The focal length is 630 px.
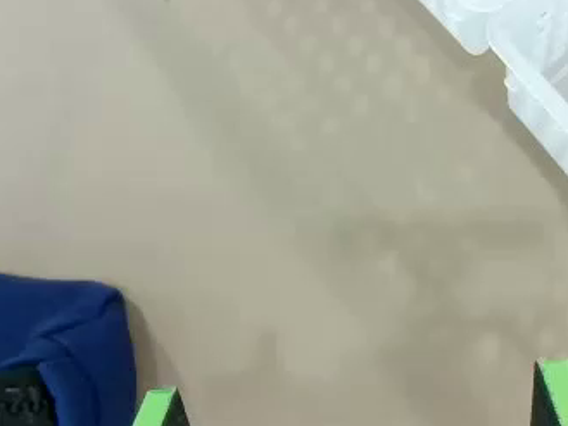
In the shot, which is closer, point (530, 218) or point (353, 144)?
point (530, 218)

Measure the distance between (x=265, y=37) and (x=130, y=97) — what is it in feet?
0.224

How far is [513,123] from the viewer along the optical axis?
0.236 metres

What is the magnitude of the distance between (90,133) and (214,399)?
0.134 meters

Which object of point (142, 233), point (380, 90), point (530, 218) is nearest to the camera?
point (530, 218)

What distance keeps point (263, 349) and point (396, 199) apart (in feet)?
0.266

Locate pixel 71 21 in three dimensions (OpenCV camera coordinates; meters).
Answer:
(-0.108, -0.097, 0.295)

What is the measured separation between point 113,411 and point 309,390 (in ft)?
0.262

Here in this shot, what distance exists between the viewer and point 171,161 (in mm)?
272

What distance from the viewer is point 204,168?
0.877ft

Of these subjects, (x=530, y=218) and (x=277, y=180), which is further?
(x=277, y=180)

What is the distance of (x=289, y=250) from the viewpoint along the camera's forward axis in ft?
0.833

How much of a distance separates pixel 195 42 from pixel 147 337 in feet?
0.437

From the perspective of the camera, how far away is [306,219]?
9.99 inches

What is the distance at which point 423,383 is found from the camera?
0.235 meters

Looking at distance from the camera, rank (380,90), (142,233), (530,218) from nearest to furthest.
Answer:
(530,218) → (380,90) → (142,233)

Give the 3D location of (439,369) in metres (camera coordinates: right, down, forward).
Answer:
(0.060, 0.061, 0.234)

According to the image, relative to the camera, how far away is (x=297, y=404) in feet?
0.807

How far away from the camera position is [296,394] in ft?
0.810

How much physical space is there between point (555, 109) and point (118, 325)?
7.38 inches

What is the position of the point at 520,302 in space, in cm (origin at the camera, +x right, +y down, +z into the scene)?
(9.1, 3.5, 22.8)

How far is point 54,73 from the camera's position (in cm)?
29.4

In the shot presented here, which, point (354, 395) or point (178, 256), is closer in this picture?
point (354, 395)
